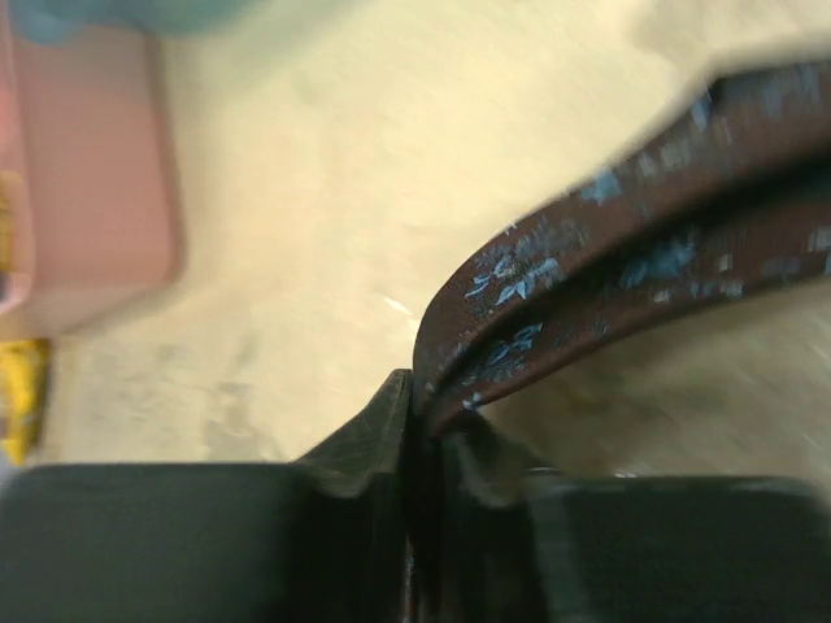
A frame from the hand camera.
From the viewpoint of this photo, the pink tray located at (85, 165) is 11 inches away.
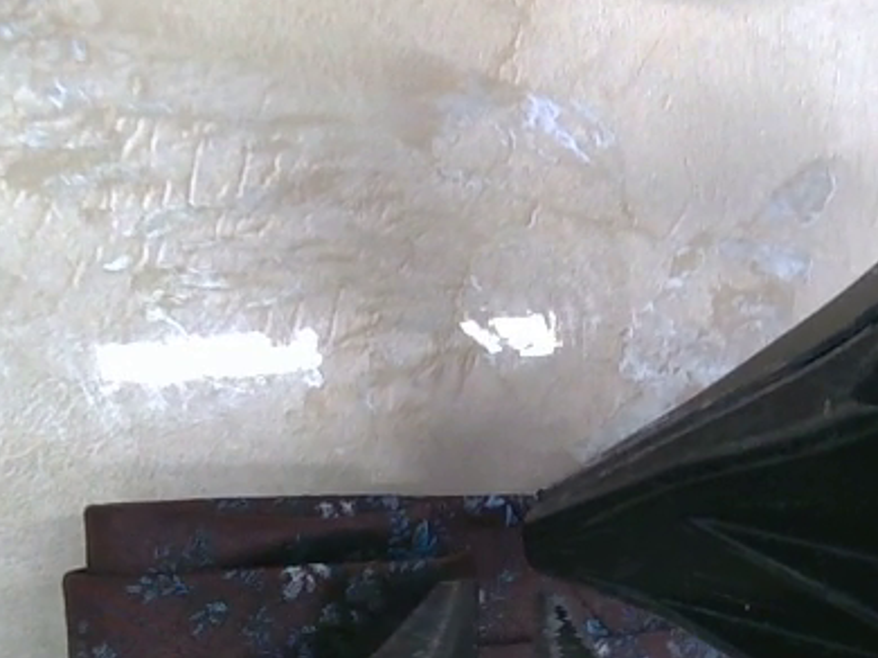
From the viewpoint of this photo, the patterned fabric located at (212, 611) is 5 inches away.
